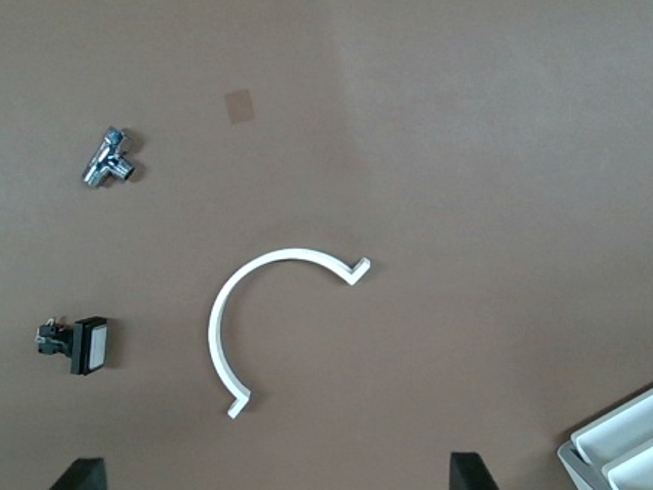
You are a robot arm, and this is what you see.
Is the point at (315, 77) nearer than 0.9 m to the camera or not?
Yes.
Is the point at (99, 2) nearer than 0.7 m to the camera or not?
Yes.
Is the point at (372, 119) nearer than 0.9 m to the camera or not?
Yes.
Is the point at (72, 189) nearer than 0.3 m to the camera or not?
No.
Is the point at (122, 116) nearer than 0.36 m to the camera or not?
No.
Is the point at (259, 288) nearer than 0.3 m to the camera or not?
No.
